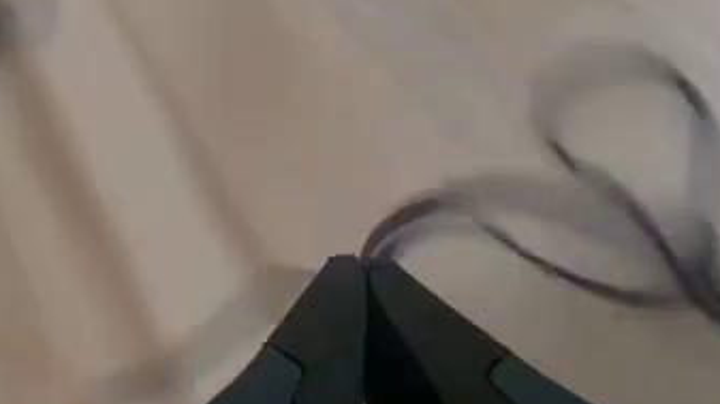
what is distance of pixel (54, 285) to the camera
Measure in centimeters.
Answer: ~25.0 cm
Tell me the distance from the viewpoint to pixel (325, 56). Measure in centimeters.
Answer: ~20.5 cm
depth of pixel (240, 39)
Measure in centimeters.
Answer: ~22.1 cm
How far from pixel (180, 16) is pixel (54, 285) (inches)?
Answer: ~4.3 in
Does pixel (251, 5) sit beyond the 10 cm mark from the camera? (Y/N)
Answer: Y
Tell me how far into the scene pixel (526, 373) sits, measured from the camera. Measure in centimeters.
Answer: ~7.2 cm
